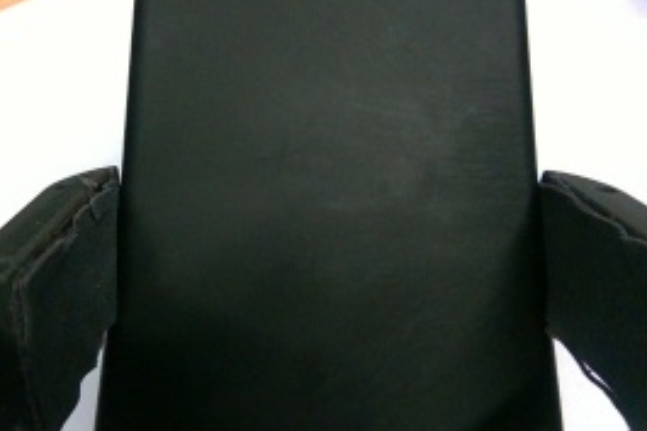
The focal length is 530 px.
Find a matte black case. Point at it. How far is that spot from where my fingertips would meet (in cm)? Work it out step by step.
Where the fingertips would meet: at (325, 213), depth ≈ 11.2 cm
Matte black case: at (329, 342), depth ≈ 8.1 cm
Ahead = object depth − fingertip depth = 8.1 − 11.2 = -3.1 cm
Right of the fingertips ≈ -0.2 cm
Down from the fingertips ≈ 1.8 cm
Total distance = √(ahead² + right² + down²) = √((-3.1)² + (-0.2)² + 1.8²) = 3.6 cm
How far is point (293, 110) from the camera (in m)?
0.085
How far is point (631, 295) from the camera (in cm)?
6.7
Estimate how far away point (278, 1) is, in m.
0.087
